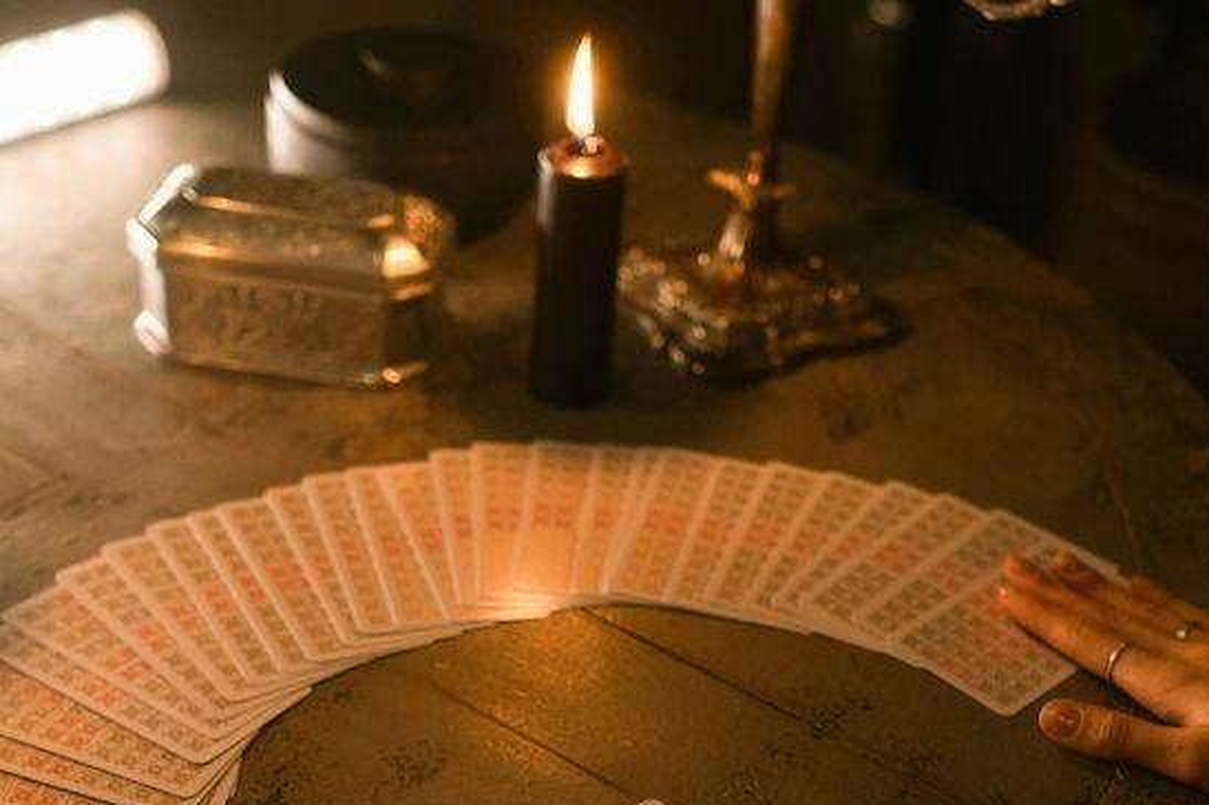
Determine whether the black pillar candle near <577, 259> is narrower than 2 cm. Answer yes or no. No.
